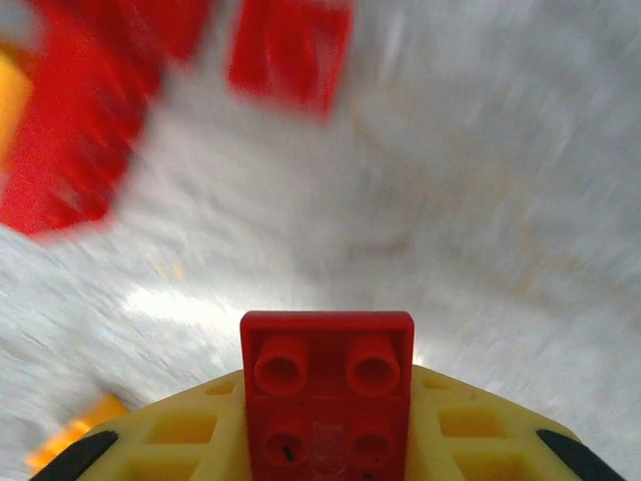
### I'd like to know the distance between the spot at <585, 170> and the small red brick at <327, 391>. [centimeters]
11.8 cm

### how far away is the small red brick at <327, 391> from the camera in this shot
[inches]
2.8 in

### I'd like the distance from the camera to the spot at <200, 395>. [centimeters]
7.7 cm

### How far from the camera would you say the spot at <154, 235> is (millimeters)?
148 mm

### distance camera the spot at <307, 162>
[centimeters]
13.8 cm

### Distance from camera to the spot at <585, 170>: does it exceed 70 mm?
yes

